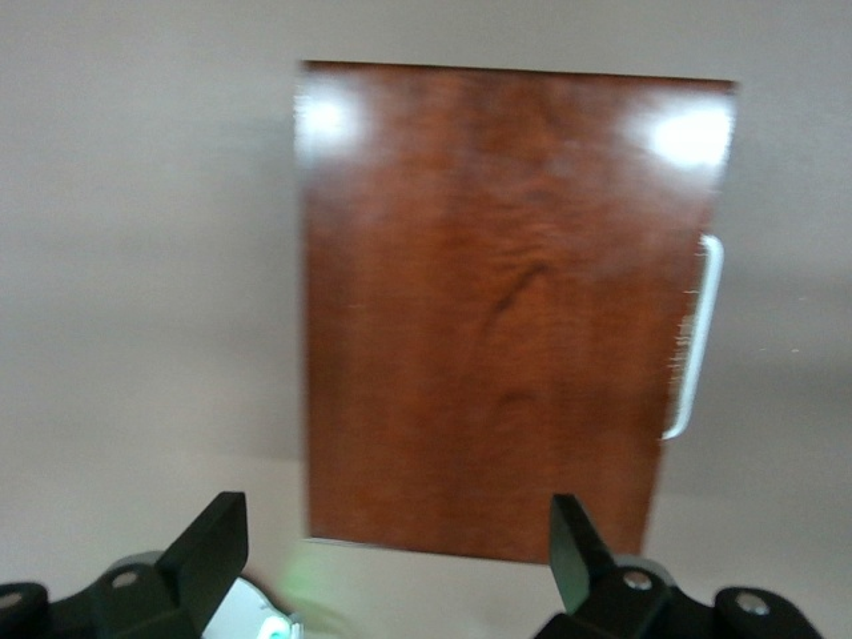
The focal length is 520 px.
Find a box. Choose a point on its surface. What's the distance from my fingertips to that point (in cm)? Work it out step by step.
Where the fingertips would meet: at (397, 520), depth ~ 16.4 cm
Box: at (491, 306), depth ~ 34.0 cm
Forward = object depth - fingertip depth = 34.0 - 16.4 = 17.6 cm
Right of the fingertips ~ 5.1 cm
Down from the fingertips ~ -7.4 cm
Distance = sqrt(forward**2 + right**2 + down**2) = sqrt(17.6**2 + 5.1**2 + (-7.4)**2) = 19.8 cm
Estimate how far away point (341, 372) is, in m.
0.362
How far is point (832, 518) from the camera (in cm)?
58.5
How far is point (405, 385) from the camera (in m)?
0.360
